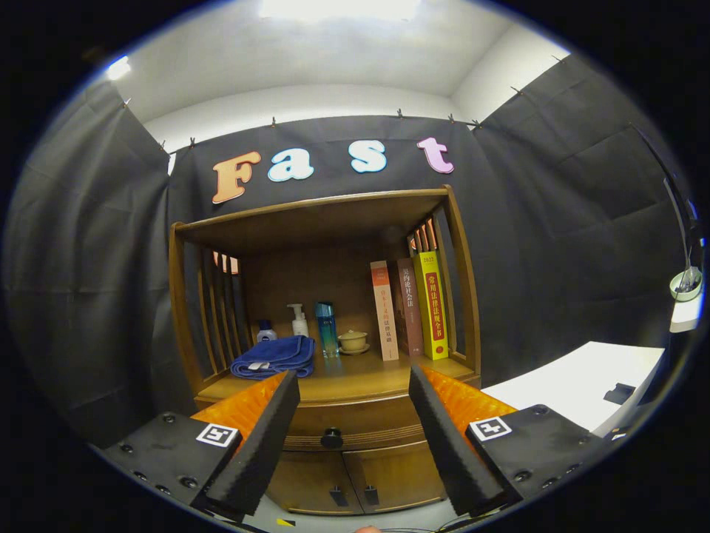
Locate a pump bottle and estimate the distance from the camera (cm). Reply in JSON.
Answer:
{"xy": [298, 320], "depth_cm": 69.2}

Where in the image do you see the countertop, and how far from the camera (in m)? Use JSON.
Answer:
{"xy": [348, 373], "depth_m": 0.490}

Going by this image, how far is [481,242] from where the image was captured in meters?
1.196

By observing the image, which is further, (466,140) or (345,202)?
(466,140)

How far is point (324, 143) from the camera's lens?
4.468ft

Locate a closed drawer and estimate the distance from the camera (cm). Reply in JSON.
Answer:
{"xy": [348, 419], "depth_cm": 33.6}

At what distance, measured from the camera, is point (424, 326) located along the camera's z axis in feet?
1.777

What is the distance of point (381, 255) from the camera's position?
77.7cm

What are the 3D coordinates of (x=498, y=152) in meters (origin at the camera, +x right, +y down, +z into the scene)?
(1.002, -0.916, 1.288)

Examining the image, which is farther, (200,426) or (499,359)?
(499,359)

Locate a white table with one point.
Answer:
(586, 388)

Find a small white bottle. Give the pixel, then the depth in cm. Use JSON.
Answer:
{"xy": [266, 332], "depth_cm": 67.2}

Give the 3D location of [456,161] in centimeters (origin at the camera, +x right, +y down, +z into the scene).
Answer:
(68.4, -81.1, 138.7)

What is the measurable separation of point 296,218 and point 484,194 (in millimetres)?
1279

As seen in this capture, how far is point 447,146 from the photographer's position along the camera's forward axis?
143.9 cm

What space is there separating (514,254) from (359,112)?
1.617 m

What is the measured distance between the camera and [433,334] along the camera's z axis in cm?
49.6

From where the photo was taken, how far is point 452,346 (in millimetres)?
471

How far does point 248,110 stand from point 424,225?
196.5 centimetres

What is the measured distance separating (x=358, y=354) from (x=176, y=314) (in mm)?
486

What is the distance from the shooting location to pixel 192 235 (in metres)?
0.445

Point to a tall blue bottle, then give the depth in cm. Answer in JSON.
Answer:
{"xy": [328, 328], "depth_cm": 67.2}

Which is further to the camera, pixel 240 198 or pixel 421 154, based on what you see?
pixel 421 154
